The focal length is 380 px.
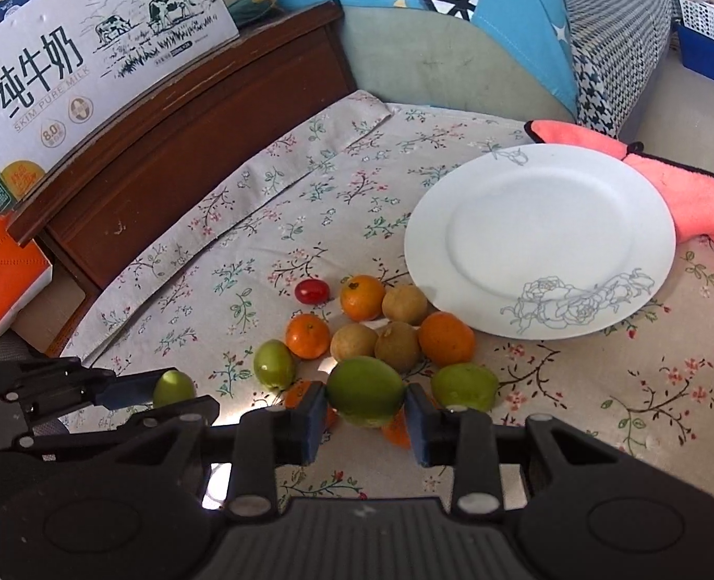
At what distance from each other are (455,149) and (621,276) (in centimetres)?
24.4

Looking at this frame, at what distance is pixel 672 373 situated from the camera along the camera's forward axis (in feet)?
0.550

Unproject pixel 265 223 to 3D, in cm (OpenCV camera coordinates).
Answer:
(-9.8, -7.1, 40.3)

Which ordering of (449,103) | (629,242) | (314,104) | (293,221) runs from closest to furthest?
(629,242)
(293,221)
(449,103)
(314,104)

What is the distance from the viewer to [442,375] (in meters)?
0.199

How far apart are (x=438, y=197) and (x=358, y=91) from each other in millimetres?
288

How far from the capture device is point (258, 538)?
0.047 m

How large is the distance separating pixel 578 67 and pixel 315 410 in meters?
0.479

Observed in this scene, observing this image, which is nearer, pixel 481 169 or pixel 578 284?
pixel 578 284

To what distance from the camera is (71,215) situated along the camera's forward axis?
1.059 feet

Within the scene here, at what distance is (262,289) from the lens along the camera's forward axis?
0.329 meters

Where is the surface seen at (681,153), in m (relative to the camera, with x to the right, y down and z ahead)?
(0.848, -0.367, 0.706)

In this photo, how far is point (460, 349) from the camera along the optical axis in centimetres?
20.7

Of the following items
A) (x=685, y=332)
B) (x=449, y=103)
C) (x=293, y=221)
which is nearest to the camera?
(x=685, y=332)

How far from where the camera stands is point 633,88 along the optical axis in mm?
594

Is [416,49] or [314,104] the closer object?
[416,49]

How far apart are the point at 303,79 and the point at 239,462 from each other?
0.509m

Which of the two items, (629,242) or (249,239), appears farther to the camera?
(249,239)

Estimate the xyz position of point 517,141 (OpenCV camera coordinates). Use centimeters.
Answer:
(16.8, -15.8, 36.5)

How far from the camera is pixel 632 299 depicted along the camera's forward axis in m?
0.186

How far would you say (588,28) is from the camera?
1.465ft

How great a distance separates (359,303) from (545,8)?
0.347 metres

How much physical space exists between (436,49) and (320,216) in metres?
0.258
